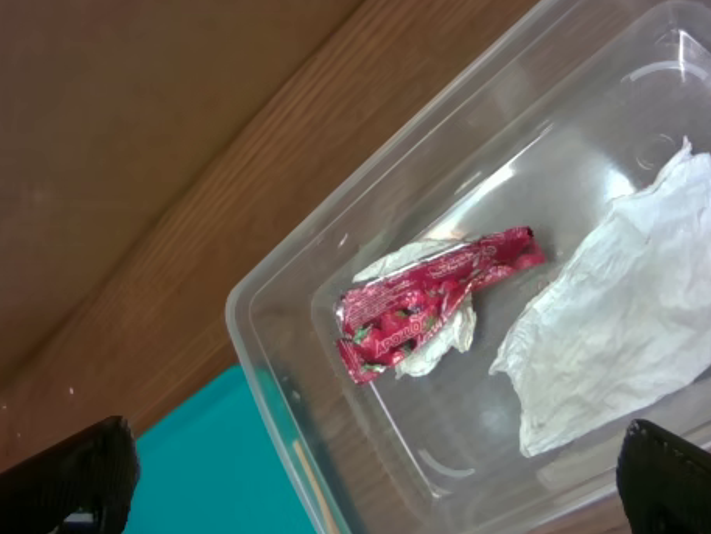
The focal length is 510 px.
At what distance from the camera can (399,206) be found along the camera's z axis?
35.6cm

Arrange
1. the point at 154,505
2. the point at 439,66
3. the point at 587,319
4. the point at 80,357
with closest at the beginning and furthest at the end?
the point at 587,319 < the point at 439,66 < the point at 154,505 < the point at 80,357

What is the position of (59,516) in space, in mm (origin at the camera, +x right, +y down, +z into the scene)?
(-43, 36, 75)

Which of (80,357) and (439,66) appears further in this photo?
(80,357)

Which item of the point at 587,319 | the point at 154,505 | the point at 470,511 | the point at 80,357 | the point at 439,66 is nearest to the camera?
the point at 587,319

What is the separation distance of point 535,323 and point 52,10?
349 millimetres

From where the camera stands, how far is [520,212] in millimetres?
322

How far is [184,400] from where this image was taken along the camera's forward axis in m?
0.498

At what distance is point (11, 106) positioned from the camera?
35.1cm

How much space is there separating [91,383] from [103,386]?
25 mm

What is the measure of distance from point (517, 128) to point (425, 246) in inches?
3.82

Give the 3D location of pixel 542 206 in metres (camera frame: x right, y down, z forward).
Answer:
(0.119, -0.039, 0.315)

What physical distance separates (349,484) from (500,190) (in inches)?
9.63

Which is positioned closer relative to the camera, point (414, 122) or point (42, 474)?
point (42, 474)

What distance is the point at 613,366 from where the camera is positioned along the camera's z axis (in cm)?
27.0

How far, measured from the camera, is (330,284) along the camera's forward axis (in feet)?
1.304

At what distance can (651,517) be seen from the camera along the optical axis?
3.28 inches

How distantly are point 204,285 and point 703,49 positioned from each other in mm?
429

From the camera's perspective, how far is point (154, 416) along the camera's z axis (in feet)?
1.717

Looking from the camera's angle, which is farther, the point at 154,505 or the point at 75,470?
the point at 154,505

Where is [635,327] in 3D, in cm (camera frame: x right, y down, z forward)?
(15.2, 3.3, 26.7)

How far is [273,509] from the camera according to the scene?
42.6 cm

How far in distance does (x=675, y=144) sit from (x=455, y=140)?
0.124m
